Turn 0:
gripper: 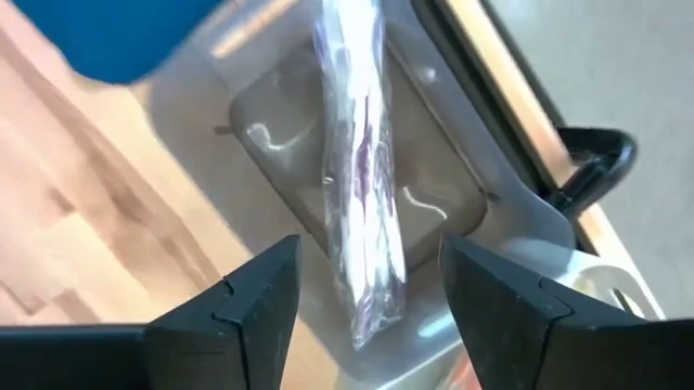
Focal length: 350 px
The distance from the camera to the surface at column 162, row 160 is 25.1 centimetres.
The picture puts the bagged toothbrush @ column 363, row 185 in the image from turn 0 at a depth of 19.5 centimetres.
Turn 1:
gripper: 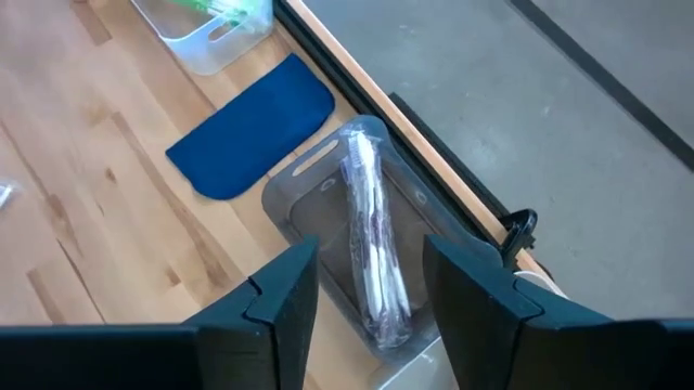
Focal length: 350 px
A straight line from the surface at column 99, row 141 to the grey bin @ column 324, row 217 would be 28.7 centimetres long.
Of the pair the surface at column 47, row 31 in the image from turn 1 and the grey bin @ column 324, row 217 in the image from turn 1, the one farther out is the surface at column 47, row 31 in the image from turn 1.
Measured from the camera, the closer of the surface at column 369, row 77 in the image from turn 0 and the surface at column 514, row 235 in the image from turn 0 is the surface at column 369, row 77 in the image from turn 0.
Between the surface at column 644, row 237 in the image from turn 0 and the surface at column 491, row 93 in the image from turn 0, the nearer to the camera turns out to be the surface at column 491, row 93 in the image from turn 0.
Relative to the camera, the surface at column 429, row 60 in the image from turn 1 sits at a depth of 138.0 centimetres.
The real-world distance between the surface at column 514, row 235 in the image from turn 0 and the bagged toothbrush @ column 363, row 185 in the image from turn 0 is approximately 11.6 centimetres.
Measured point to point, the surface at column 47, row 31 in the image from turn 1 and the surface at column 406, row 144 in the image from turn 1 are 48.6 centimetres apart.
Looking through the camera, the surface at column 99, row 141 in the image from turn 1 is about 41.9 centimetres away.
